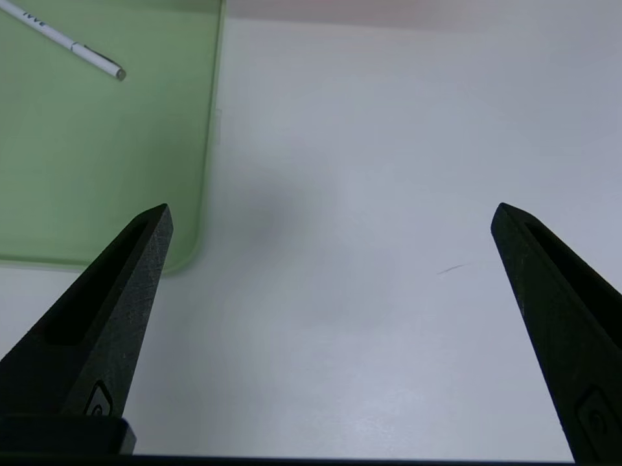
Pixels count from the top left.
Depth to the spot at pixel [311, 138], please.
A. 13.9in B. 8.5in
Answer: A
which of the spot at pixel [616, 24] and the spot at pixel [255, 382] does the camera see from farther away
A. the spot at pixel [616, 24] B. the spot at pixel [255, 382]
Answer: A
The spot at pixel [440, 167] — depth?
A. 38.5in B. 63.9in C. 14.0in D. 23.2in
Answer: C
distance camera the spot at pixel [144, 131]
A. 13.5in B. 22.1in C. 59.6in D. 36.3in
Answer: A
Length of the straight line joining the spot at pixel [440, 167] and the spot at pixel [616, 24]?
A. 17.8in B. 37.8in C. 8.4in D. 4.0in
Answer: C
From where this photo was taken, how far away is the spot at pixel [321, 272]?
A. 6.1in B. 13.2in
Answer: B
